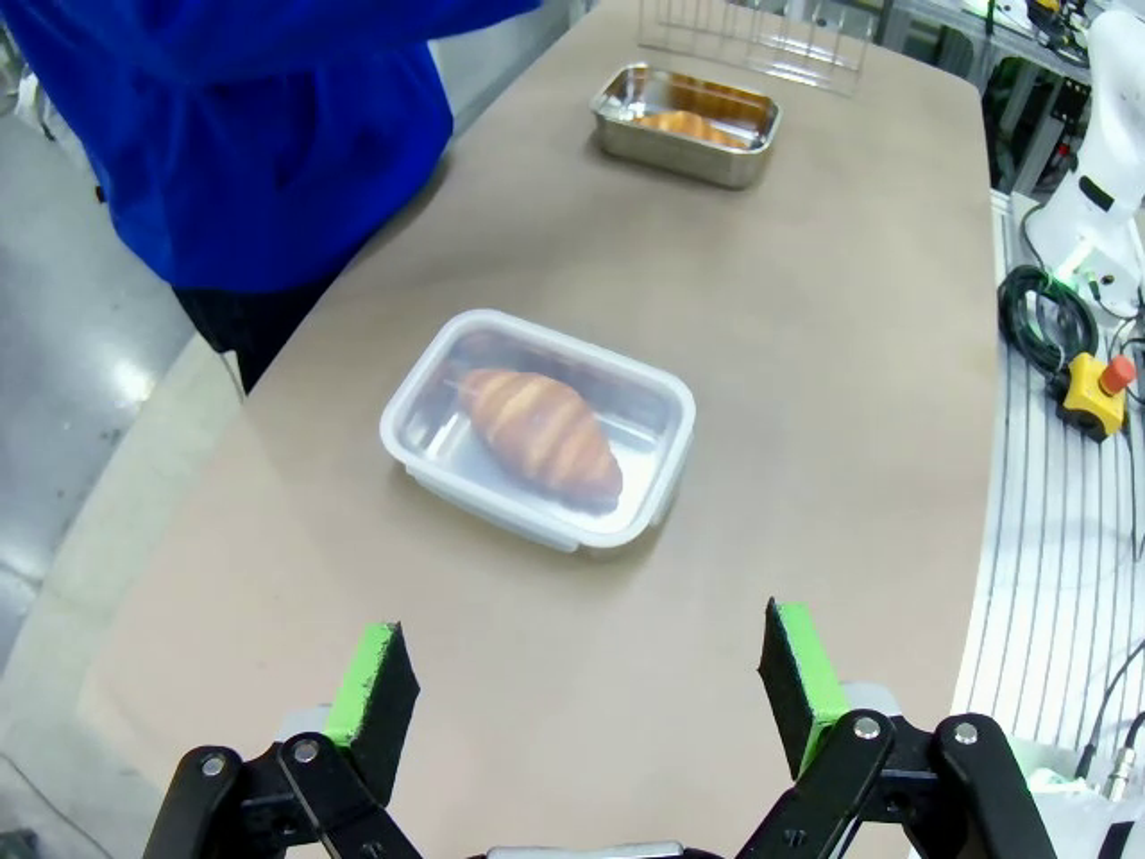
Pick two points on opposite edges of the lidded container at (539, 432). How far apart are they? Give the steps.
Real size ≈ 19.5 cm
Edges: (401, 383), (675, 484)
Size in the image = √((675 - 401)² + (484 - 383)²) = 292 px
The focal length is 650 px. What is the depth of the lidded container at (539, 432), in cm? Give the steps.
Depth = focal length × real size / size in the image = 650 × 19.5 / 292 = 43.4 cm
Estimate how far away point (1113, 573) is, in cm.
53.6
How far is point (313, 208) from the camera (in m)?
0.508
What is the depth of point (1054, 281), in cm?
69.3
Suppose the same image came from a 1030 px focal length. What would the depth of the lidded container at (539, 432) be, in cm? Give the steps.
Depth = focal length × real size / size in the image = 1030 × 19.5 / 292 = 68.8 cm
